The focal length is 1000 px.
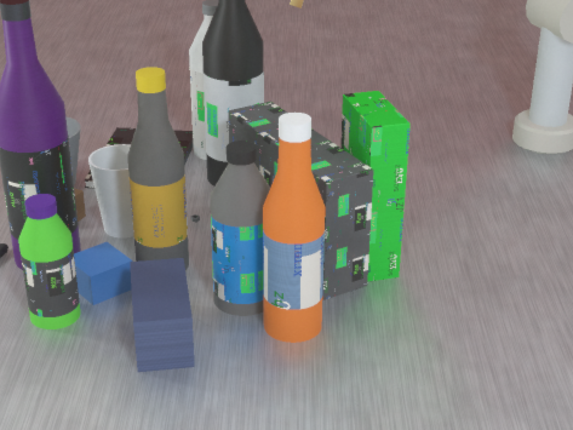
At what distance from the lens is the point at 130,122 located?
1.48 metres

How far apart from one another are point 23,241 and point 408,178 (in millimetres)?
550

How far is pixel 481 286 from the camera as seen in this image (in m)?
1.10

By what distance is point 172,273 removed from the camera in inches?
39.64

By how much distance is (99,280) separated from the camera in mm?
1051

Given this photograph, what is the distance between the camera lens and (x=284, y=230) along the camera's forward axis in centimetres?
94.2

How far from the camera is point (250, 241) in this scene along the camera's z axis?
100.1 centimetres

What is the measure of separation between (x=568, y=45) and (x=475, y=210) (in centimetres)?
27.0

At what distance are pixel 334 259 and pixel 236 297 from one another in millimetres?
111

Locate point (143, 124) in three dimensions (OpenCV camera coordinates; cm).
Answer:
(-14.8, -9.4, 103.4)

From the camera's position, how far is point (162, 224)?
1074mm

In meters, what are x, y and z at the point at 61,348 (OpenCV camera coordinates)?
(-0.226, 0.133, 0.991)

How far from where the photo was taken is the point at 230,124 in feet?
3.82

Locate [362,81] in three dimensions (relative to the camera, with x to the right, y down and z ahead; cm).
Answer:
(12.4, -21.6, 163.0)

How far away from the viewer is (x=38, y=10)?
1962 millimetres

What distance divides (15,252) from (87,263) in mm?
108

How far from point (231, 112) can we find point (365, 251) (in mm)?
232

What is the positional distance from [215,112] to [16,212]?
293mm
